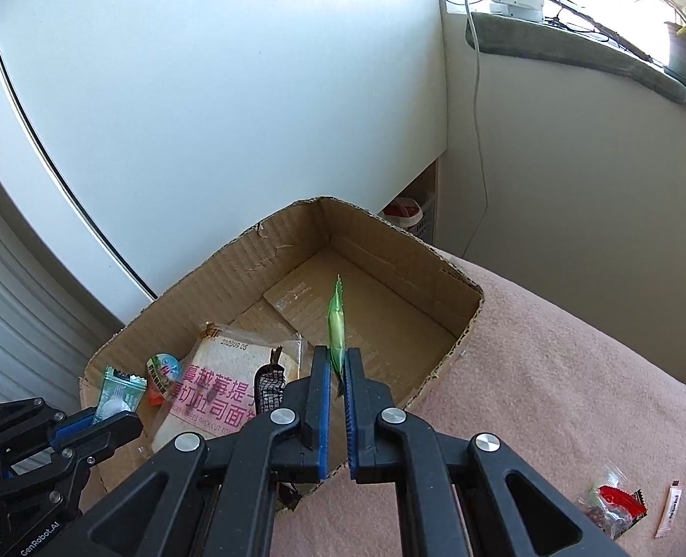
Question: Farther one, the point at (529, 206) or the point at (280, 312)?
Answer: The point at (529, 206)

Question: Estimate depth: the point at (202, 88). Answer in centimetres.
Answer: 20.3 cm

Question: Is the separation between the point at (152, 269) and the camera under 14 cm?
Answer: No

